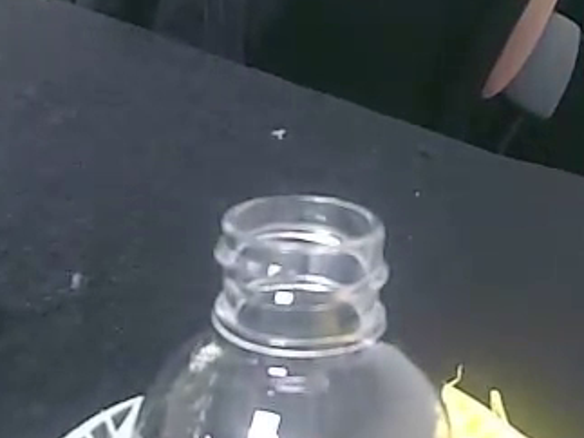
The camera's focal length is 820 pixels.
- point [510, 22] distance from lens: 0.589 m
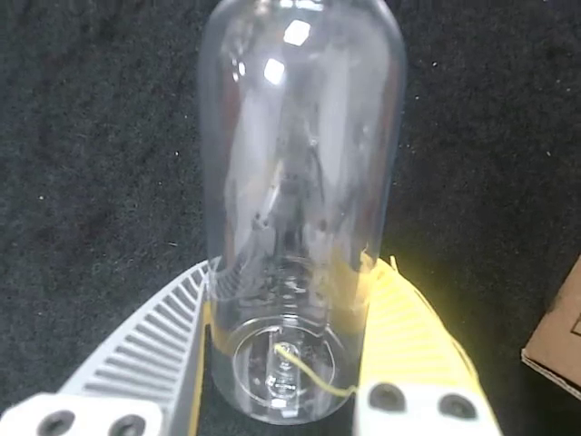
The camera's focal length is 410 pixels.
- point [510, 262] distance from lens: 0.142 m
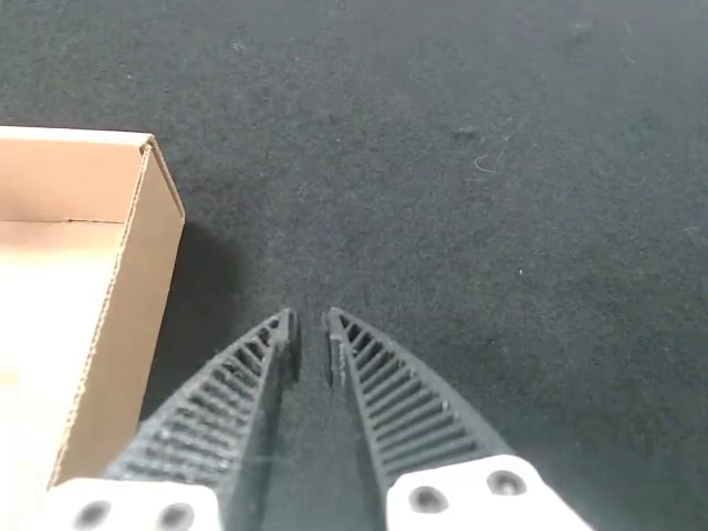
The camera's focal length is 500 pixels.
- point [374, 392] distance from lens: 0.103 m
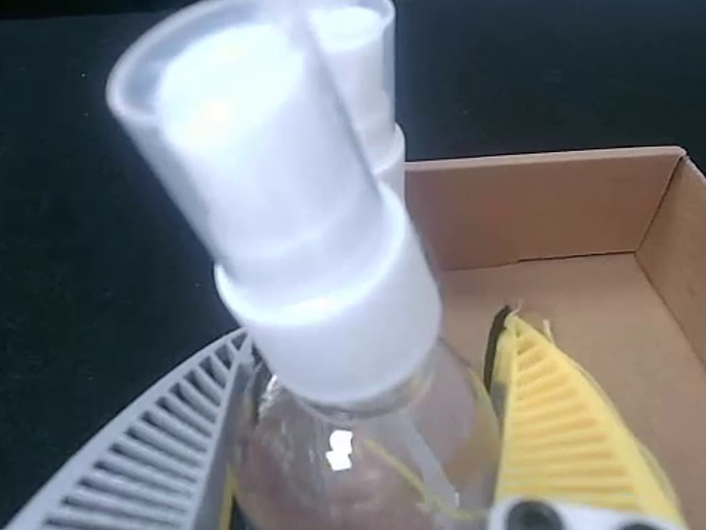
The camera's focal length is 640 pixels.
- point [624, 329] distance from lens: 0.241 m
